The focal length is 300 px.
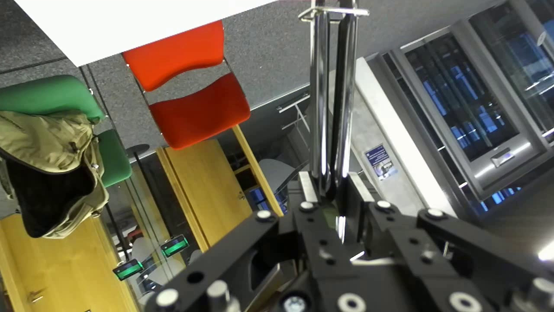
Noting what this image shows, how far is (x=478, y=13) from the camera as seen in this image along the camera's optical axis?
4845 millimetres

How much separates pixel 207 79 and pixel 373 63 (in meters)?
2.81

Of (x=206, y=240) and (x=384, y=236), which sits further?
(x=206, y=240)

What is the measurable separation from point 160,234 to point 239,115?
2669 mm

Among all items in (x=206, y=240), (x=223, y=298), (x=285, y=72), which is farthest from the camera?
(x=206, y=240)

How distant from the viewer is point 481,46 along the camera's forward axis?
4.77 meters

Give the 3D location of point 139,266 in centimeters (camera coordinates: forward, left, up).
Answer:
(318.7, 143.0, -119.5)

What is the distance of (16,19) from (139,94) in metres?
1.07

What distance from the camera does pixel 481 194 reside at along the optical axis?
173.96 inches

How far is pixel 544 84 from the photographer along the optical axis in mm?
4751

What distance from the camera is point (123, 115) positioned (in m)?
2.63

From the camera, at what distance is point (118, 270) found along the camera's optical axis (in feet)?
10.26

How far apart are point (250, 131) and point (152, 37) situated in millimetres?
3937

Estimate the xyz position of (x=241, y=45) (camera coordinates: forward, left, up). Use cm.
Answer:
(245.6, 25.6, 91.0)

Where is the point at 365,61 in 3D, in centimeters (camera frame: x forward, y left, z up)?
(423.2, -132.7, 134.0)

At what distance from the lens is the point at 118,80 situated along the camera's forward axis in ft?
7.04

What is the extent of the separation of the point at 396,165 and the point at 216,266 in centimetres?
428.2

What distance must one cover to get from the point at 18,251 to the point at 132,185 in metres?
1.39

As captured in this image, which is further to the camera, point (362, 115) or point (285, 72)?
point (362, 115)

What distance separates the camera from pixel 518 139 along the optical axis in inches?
183.20

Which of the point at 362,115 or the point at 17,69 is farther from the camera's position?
the point at 362,115

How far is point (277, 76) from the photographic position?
3397 millimetres

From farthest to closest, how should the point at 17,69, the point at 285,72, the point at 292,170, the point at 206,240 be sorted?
the point at 292,170, the point at 206,240, the point at 285,72, the point at 17,69
